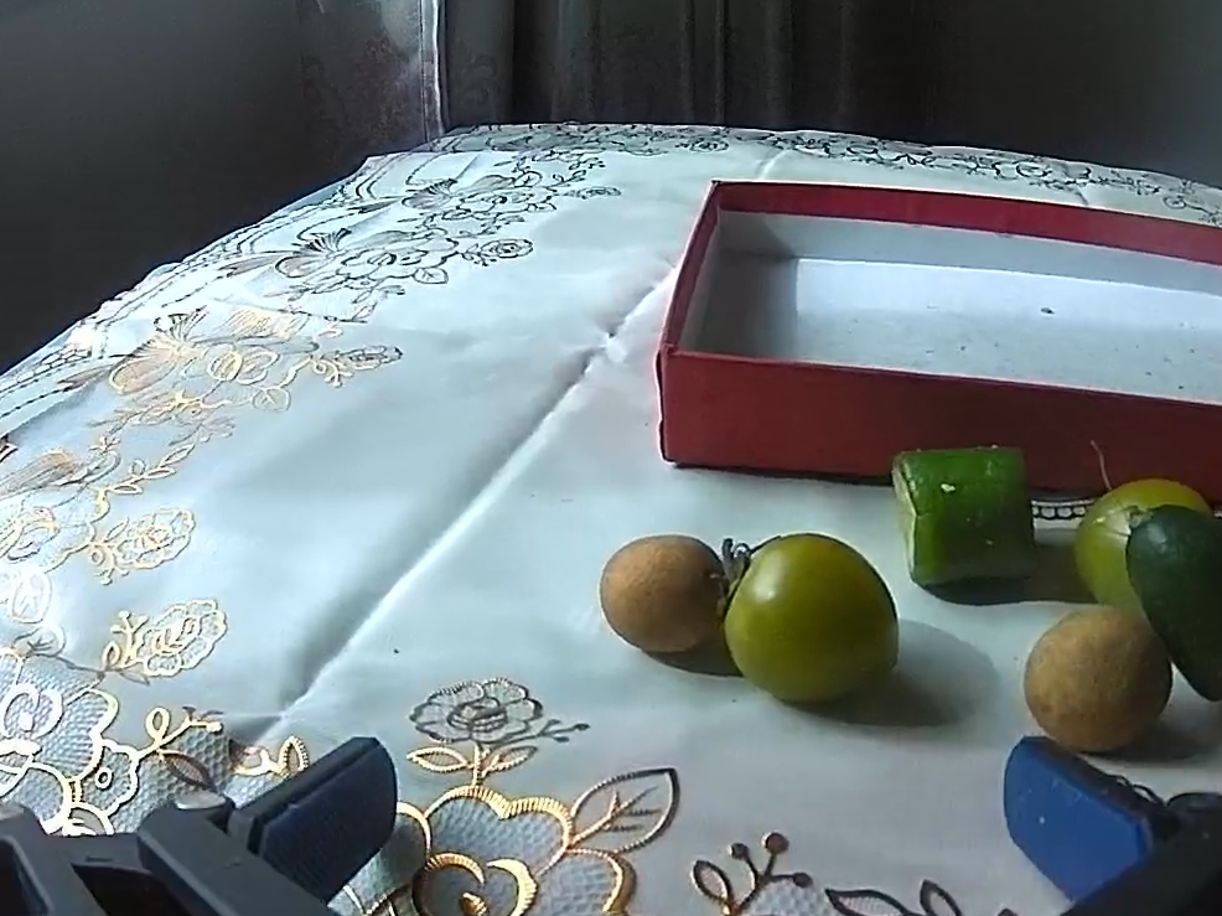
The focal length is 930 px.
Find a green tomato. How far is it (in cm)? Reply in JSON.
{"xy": [813, 624], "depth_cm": 17.1}
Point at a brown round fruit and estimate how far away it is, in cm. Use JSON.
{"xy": [662, 584], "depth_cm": 18.5}
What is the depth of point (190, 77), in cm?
68.3
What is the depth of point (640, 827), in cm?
15.1
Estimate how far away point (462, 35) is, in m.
0.69
